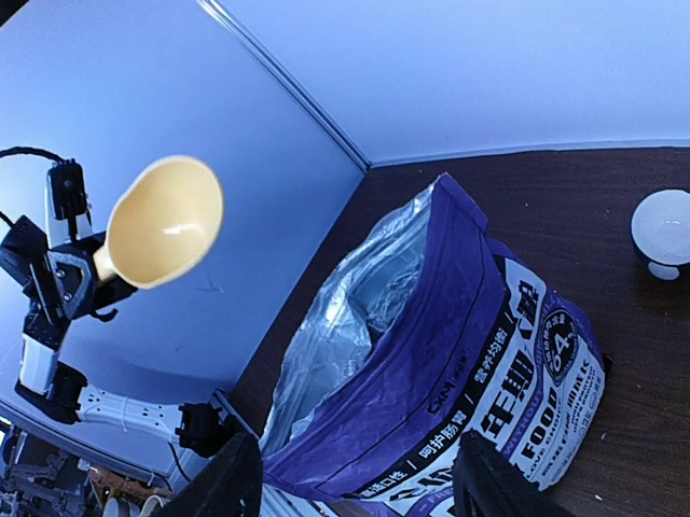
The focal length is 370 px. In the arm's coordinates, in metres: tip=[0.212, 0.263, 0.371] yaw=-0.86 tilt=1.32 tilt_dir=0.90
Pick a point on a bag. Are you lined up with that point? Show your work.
Bag: at (432, 339)
Where the gripper would land, going straight down: (559, 505)
Offset right in the picture: about 0.002 m
Offset up in the picture: about 0.072 m
Picture right, in the arm's axes = (cos(yaw), sin(yaw)) = (cos(-0.86), sin(-0.86)) = (0.652, -0.758)
Picture up, in the arm's axes = (-sin(yaw), cos(yaw)) = (0.758, 0.652)
Move = offset right * picture right + offset up * picture up = 0.002 * (0.652, -0.758) + 0.072 * (0.758, 0.652) = (0.056, 0.045) m
Target = tip + move = (0.212, 0.263) + (0.056, 0.045) = (0.268, 0.308) m
Length of the move = sqrt(0.056^2 + 0.045^2) = 0.072 m
Lined up (within 0.02 m)? 0.072 >= 0.02, so no
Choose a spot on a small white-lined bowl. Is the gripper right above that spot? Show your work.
Small white-lined bowl: at (660, 225)
Where the gripper would land, going straight down: (559, 505)
Offset right in the picture: about 0.238 m
Offset up in the picture: about 0.233 m
Picture right, in the arm's axes = (cos(yaw), sin(yaw)) = (cos(-0.86), sin(-0.86)) = (0.652, -0.758)
Picture up, in the arm's axes = (-sin(yaw), cos(yaw)) = (0.758, 0.652)
Move = offset right * picture right + offset up * picture up = 0.238 * (0.652, -0.758) + 0.233 * (0.758, 0.652) = (0.332, -0.028) m
Target = tip + move = (0.212, 0.263) + (0.332, -0.028) = (0.544, 0.235) m
Length of the move = sqrt(0.332^2 + (-0.028)^2) = 0.333 m
Lined up (within 0.02 m)? 0.333 >= 0.02, so no
